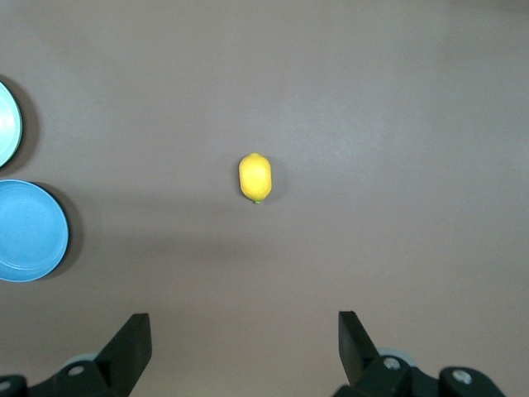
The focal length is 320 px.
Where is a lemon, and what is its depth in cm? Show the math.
Position in the image: (254, 167)
Opposite edges: (253, 153), (258, 202)
Apparent span = √((258 - 253)² + (202 - 153)²) = 49 px
Real span ≈ 8.9 cm
Distance from the camera = focal length · real span / apparent span = 320 · 8.9 / 49 = 58.1 cm
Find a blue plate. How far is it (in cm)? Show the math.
Position in the image: (34, 225)
Opposite edges: (34, 184), (34, 279)
Apparent span = 279 - 184 = 95 px
Real span ≈ 18.4 cm
Distance from the camera = focal length · real span / apparent span = 320 · 18.4 / 95 = 62.0 cm
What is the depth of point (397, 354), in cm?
65.5
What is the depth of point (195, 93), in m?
0.594
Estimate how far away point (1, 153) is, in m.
0.593
